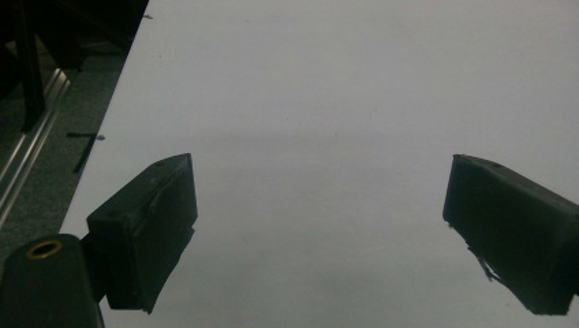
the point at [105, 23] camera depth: 120.7 cm
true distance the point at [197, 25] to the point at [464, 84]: 21.1 cm
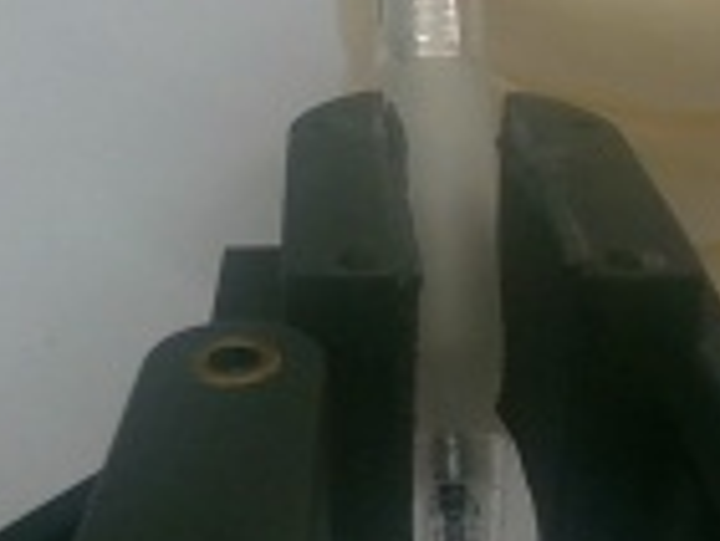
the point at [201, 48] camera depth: 26.4 cm
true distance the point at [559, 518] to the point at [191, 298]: 15.0 cm
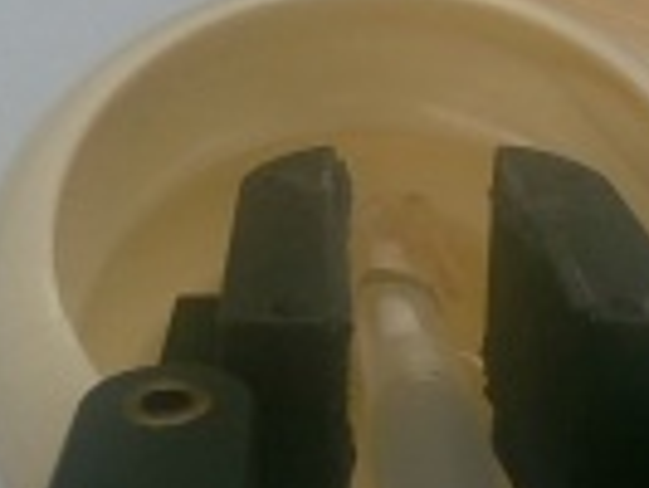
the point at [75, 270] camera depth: 13.4 cm
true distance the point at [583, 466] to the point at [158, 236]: 10.0 cm
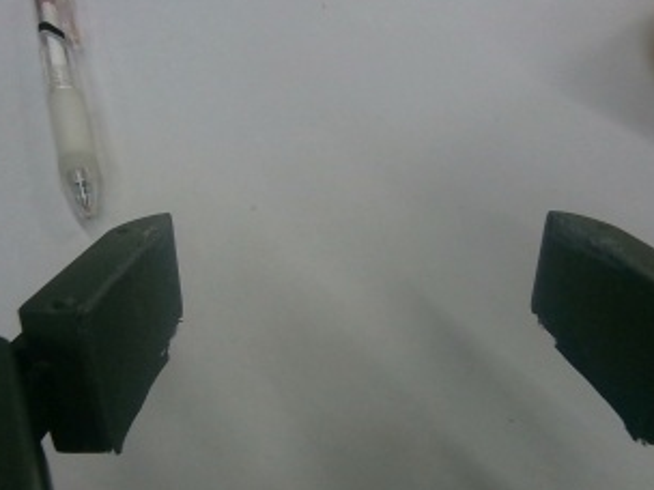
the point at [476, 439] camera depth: 11.3 cm
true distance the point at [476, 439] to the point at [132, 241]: 9.0 cm
